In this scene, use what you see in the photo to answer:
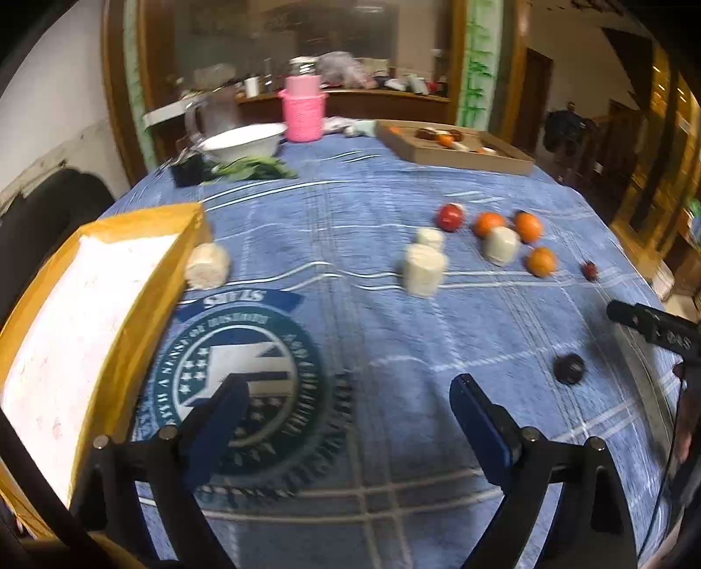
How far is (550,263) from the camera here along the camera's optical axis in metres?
0.206

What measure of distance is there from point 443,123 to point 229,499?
1114 millimetres

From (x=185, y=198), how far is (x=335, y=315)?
28.3 centimetres

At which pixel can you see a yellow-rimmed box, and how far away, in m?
(145, 306), 0.142 m

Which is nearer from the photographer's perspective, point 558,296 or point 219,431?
point 219,431

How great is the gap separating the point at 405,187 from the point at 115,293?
13.94 inches

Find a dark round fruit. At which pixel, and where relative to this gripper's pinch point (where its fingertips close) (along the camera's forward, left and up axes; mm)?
(568, 369), offset (7, -155, -13)

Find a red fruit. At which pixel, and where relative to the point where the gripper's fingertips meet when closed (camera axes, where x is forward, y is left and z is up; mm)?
[450, 216], offset (118, -103, 121)

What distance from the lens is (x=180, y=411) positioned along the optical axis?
134 mm

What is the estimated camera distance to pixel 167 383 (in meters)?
0.145

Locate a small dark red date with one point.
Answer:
(589, 270)

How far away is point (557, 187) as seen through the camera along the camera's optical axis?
0.344 metres

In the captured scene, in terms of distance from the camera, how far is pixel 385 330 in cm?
17.1

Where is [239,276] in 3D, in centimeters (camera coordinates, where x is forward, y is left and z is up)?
(21.2, 9.0, 2.1)

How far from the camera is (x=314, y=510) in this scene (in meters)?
0.103

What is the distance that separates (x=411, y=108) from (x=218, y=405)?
1016 millimetres

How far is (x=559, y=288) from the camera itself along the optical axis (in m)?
0.210

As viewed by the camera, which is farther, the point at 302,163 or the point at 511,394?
the point at 302,163

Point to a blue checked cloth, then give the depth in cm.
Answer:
(350, 210), 27.8 cm

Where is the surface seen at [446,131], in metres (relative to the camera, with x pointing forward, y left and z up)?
(0.494, -0.223, 0.386)

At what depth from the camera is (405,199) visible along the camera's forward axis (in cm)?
28.9
